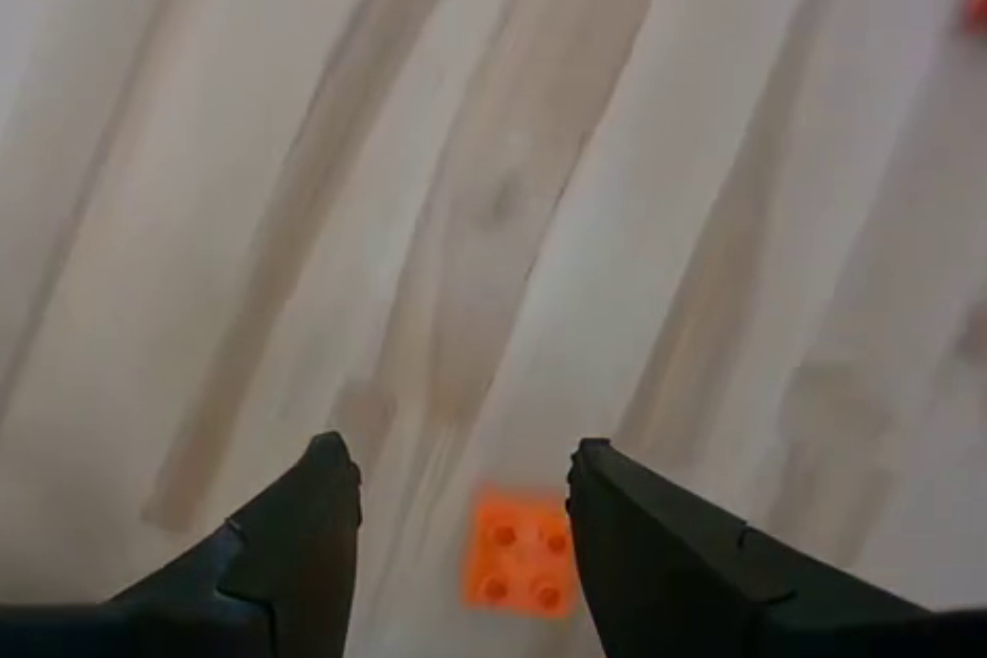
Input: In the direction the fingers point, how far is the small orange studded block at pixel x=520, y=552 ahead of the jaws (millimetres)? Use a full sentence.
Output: To be level with the small orange studded block at pixel x=520, y=552, the gripper must still advance 72 mm.
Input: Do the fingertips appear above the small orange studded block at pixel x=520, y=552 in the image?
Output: Yep.
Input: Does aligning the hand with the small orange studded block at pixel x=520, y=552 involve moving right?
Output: Yep
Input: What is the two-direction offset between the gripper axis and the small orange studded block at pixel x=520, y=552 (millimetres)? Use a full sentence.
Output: The alignment correction needed for the small orange studded block at pixel x=520, y=552 in the end effector's frame is 24 mm right and 70 mm down.
